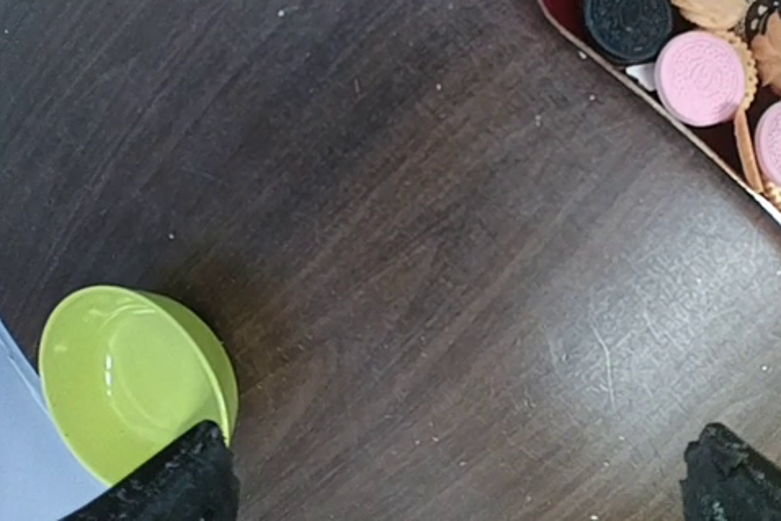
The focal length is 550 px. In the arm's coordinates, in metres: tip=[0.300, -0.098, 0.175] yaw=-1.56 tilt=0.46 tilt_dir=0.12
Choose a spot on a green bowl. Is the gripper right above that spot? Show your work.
Green bowl: pixel (136, 369)
Where the gripper would land: (478, 301)
Error right in the image ≈ -0.182 m
Error up in the image ≈ -0.045 m
Image right, in the arm's axes = (cos(yaw), sin(yaw)) = (cos(-1.56), sin(-1.56)) = (0.011, -1.000)
Image up, in the arm's axes = (-sin(yaw), cos(yaw)) = (1.000, 0.011)
Move = error right · image right + error up · image up = -0.182 · (0.011, -1.000) + (-0.045) · (1.000, 0.011) = (-0.047, 0.182) m
New position = tip + move = (0.300, -0.098) + (-0.047, 0.182) = (0.253, 0.084) m
Distance to move = √((-0.047)² + 0.182²) = 0.188 m
Lined up (within 0.02 m)? 0.188 ≥ 0.02, so no
